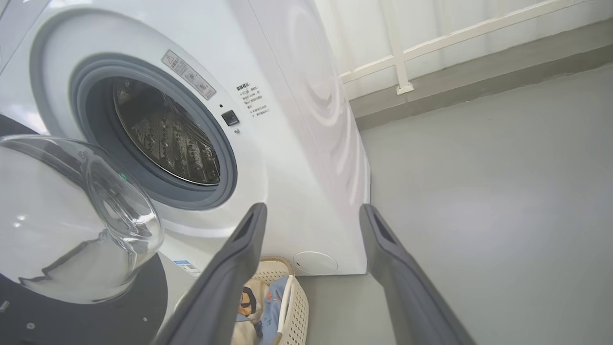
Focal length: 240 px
deeper of the spot at pixel (508, 104) and the spot at pixel (96, 53) - The spot at pixel (508, 104)
farther from viewpoint the spot at pixel (431, 57) vs the spot at pixel (75, 199) - The spot at pixel (431, 57)
the spot at pixel (47, 68) z-depth - 38.3 cm
the spot at pixel (454, 48) to the spot at pixel (534, 316) depth separation - 67.6 cm
Euclidean distance the spot at pixel (96, 53) to the spot at pixel (75, 199) - 22.5 cm
straight-line distance the spot at pixel (431, 57) to the spot at pixel (508, 104) - 44.4 cm
